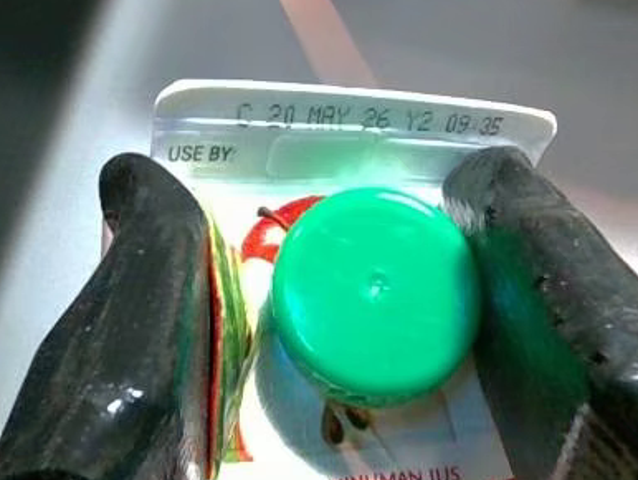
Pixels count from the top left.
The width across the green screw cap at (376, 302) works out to 1.0 in.
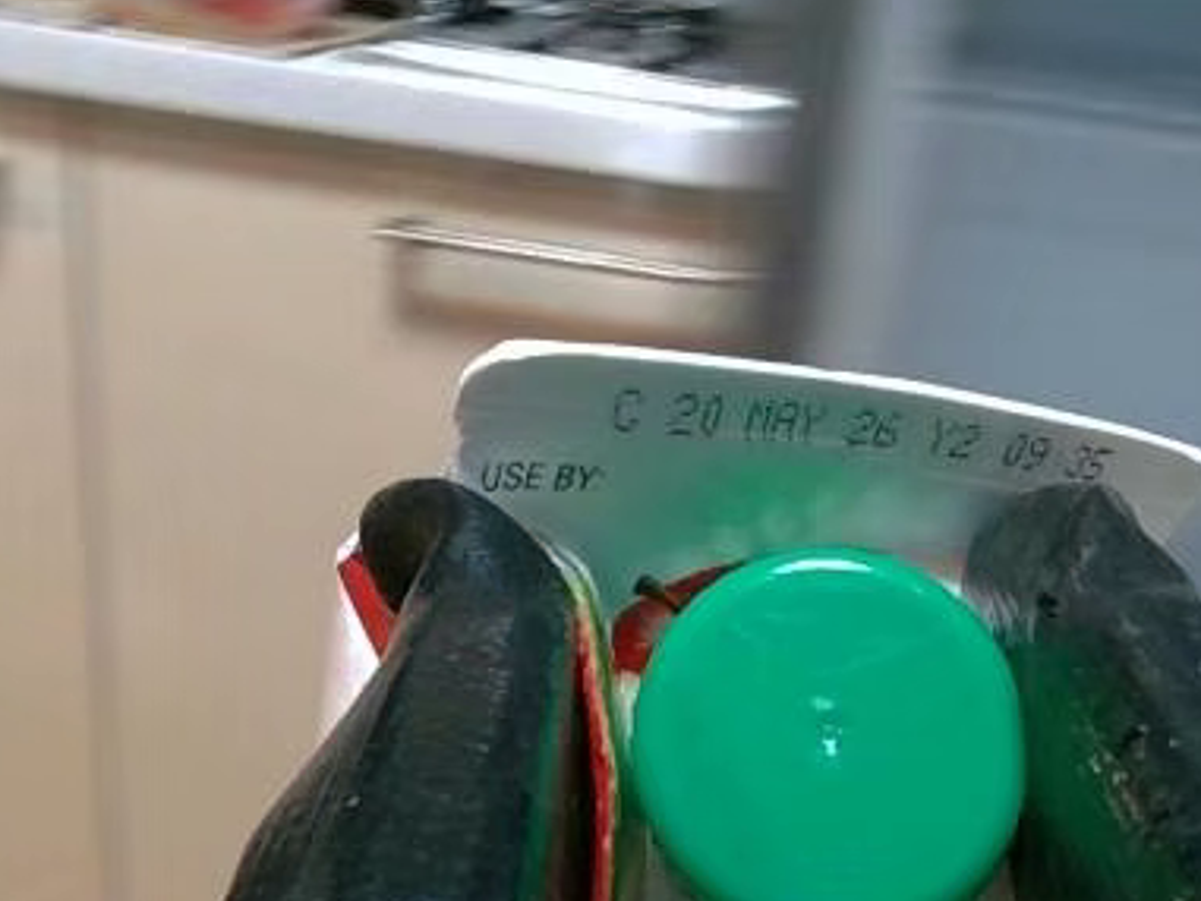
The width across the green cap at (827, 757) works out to 1.0 in.
